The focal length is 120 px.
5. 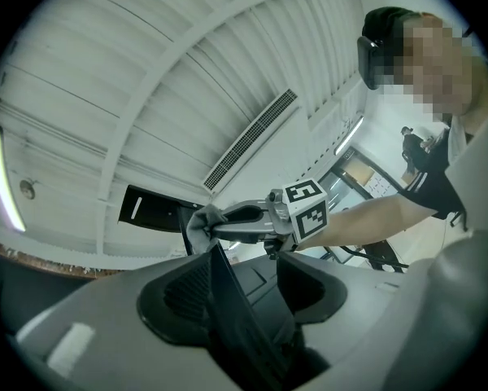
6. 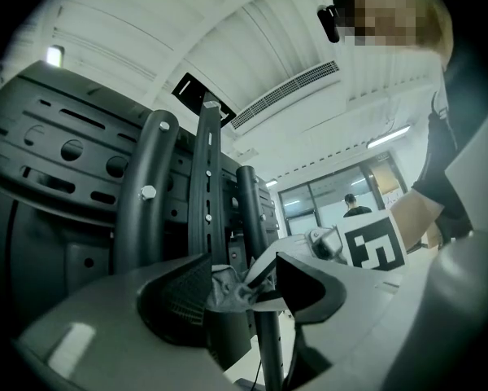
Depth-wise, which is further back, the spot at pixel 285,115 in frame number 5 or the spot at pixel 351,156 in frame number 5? the spot at pixel 351,156 in frame number 5
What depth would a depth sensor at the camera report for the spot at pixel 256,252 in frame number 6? approx. 0.23 m
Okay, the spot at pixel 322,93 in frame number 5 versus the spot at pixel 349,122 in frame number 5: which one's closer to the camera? the spot at pixel 322,93 in frame number 5
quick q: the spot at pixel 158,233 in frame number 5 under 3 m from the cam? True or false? true
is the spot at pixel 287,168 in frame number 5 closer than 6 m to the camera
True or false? true
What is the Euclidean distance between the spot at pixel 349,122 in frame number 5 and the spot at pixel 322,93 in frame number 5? approx. 0.98 m
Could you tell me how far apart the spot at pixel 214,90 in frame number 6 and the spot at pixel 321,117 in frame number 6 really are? approx. 1.41 m
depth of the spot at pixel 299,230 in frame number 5 approx. 0.17 m
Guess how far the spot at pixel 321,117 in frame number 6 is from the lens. approx. 1.32 m
